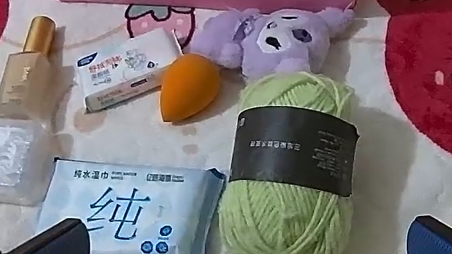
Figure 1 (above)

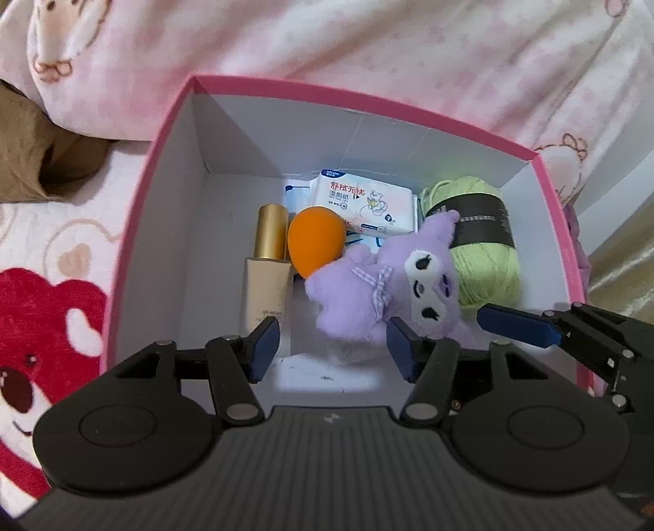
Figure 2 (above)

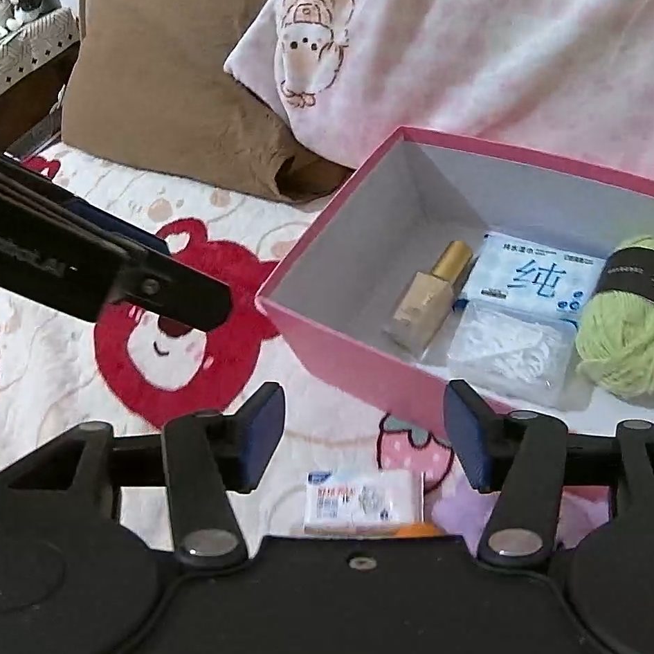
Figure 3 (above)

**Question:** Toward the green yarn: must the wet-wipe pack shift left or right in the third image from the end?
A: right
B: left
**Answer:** A

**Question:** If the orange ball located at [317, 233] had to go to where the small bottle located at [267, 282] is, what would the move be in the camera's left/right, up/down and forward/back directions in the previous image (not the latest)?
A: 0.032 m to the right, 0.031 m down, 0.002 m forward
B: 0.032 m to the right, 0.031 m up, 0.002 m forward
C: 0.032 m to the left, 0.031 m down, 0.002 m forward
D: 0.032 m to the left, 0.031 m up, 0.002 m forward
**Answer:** C

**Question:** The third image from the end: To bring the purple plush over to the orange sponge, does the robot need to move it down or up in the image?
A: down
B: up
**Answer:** A

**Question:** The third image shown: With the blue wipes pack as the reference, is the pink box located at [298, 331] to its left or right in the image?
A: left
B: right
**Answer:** A

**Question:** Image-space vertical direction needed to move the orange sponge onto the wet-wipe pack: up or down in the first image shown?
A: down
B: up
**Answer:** A

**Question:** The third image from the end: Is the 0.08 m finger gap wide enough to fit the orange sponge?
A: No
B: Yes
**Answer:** B

